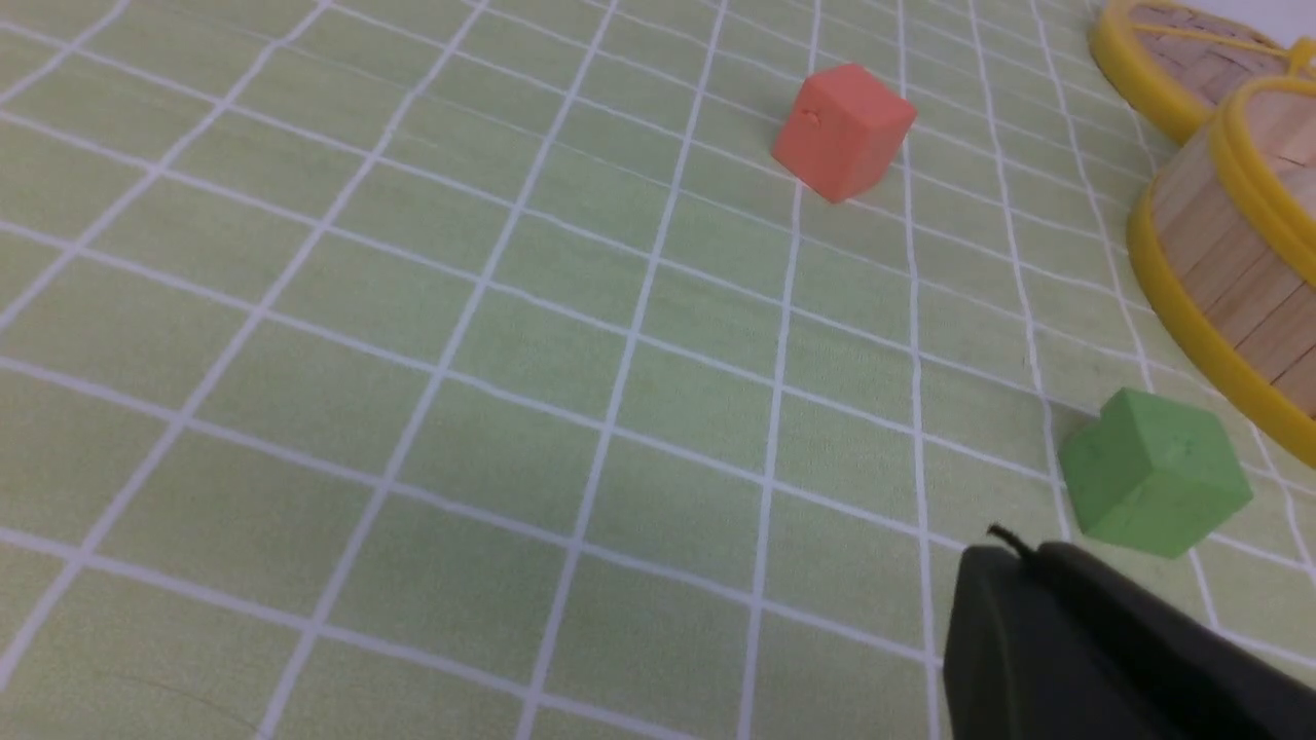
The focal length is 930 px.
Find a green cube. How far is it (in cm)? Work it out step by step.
Location: (1148, 464)
Opposite edges: (1079, 527), (1218, 420)
Size in pixels = sqrt((1218 - 1079)^2 + (527 - 420)^2) = 175 px
Physical size: about 5.6 cm
Depth = focal length * physical size / size in pixels = 930 * 5.6 / 175 = 29.8 cm
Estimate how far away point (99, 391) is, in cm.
22.7
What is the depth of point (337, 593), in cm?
21.2
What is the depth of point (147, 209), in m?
0.269
